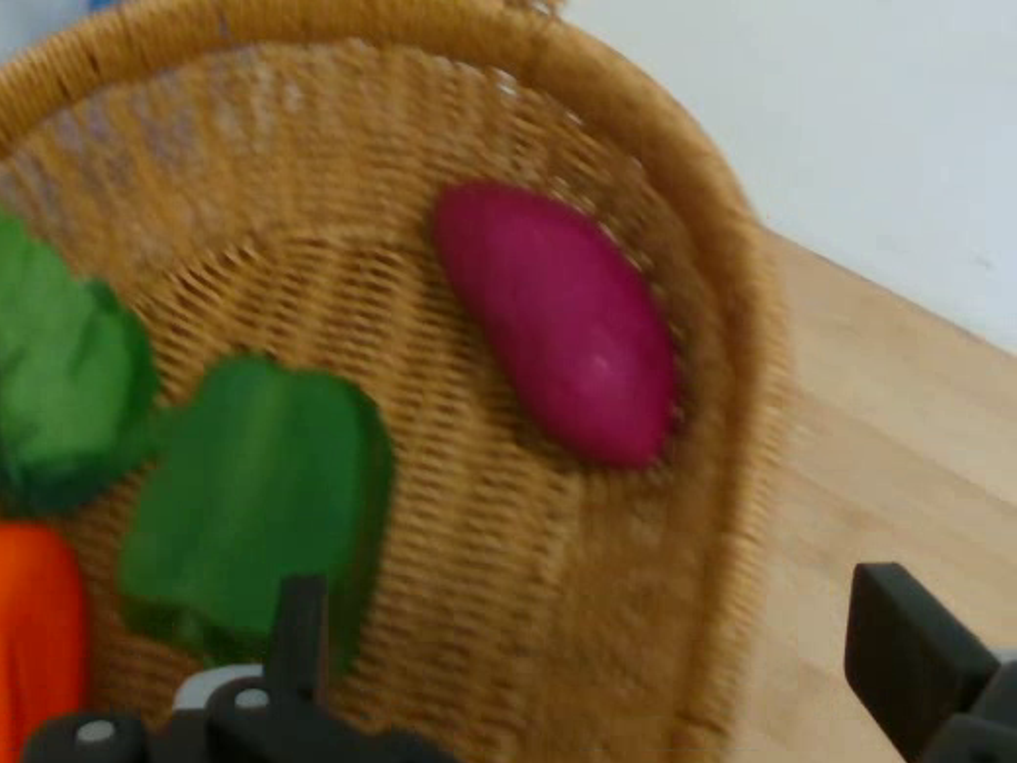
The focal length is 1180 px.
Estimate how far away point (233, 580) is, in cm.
28.3
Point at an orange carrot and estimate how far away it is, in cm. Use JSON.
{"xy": [0, 687], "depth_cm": 30.4}
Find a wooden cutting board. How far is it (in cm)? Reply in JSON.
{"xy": [879, 490], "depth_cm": 34.8}
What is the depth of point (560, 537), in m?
0.345
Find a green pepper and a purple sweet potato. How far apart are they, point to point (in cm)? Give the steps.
Green pepper: at (263, 497), depth ≈ 29.0 cm
Purple sweet potato: at (560, 321), depth ≈ 31.9 cm
Gap across the image ≈ 9.0 cm
Depth gap = 31.9 − 29.0 = 2.9 cm
Total distance = √(gap across the image² + depth gap²) = √(9.0² + 2.9²) = 9.5 cm
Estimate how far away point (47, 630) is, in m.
0.317
